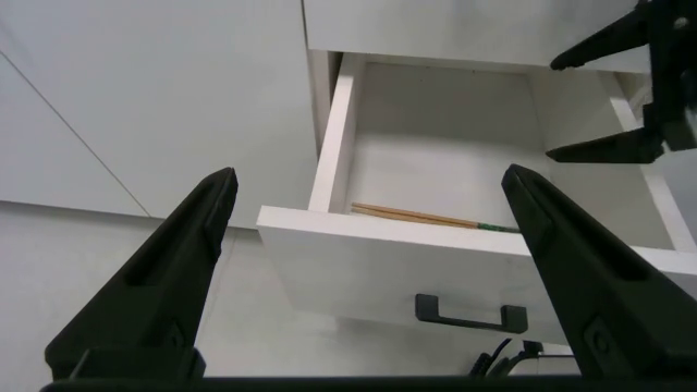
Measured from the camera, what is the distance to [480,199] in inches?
20.50

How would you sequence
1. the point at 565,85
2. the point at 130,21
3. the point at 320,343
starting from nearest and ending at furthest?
1. the point at 130,21
2. the point at 565,85
3. the point at 320,343

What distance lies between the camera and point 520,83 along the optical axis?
0.66 meters

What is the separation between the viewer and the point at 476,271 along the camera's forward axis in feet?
1.10

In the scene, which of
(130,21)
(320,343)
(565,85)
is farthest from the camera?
(320,343)

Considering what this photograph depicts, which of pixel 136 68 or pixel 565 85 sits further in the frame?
pixel 565 85

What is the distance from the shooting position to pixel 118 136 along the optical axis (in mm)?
459

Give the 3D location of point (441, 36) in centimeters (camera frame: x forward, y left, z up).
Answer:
(32.9, -8.8, 15.5)

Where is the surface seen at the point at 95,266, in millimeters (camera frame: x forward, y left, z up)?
(872, 631, -161)

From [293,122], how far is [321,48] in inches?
3.99

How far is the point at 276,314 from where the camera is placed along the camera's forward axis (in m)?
0.79

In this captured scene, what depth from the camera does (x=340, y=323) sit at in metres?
0.78

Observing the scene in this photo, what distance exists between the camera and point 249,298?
81.2 centimetres

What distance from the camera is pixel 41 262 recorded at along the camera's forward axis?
0.89m

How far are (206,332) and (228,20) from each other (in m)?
0.68

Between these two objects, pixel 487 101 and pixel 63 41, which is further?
pixel 487 101

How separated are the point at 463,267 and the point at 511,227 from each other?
0.659ft

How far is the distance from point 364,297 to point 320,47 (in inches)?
11.01

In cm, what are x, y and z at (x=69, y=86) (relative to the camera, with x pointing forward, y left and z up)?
(40.1, 32.1, 13.3)

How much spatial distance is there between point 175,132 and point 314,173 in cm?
18.4

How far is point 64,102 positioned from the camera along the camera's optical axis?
42.0cm

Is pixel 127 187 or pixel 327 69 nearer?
pixel 327 69

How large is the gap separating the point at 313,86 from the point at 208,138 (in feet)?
0.53
